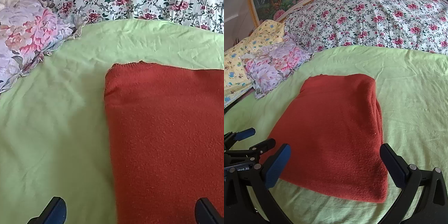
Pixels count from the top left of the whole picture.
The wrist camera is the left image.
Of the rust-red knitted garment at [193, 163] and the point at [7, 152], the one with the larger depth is the point at [7, 152].
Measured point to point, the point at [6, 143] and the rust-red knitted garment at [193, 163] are 24.4 cm apart.
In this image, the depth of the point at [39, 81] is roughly 36.3 cm.
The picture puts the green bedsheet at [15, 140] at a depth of 23.8 cm.
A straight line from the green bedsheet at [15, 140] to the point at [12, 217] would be 11.7 cm long.
